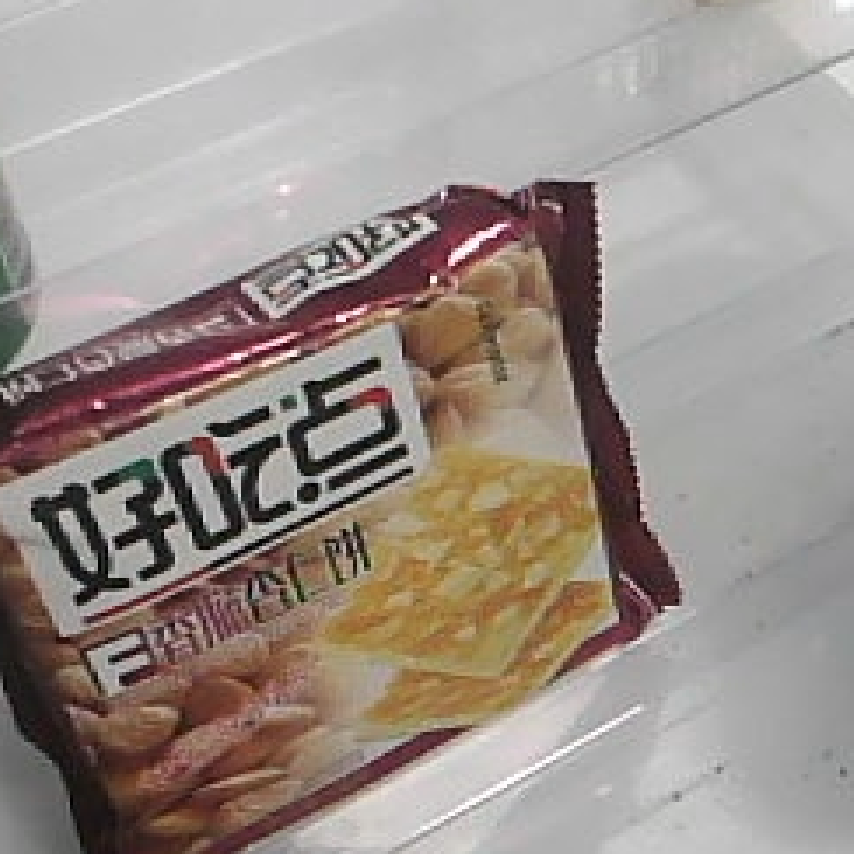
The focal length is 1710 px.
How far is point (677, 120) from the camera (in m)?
0.393
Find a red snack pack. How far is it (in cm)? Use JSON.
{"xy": [285, 530], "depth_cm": 33.8}
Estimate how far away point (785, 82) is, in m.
0.407
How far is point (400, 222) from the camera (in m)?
0.342
